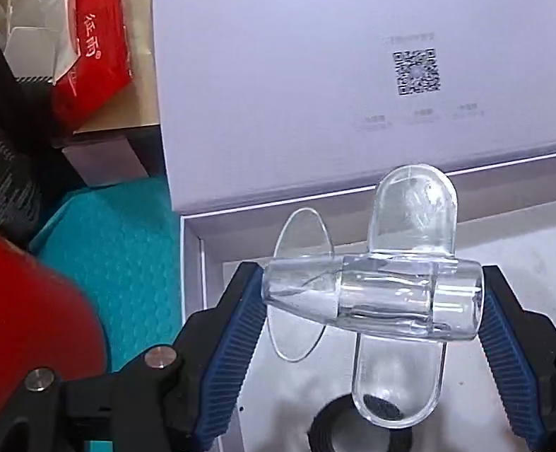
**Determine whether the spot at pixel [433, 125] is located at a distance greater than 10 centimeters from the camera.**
Yes

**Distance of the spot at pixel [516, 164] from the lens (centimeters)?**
17.0 centimeters

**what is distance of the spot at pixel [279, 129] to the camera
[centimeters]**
17.3 centimeters

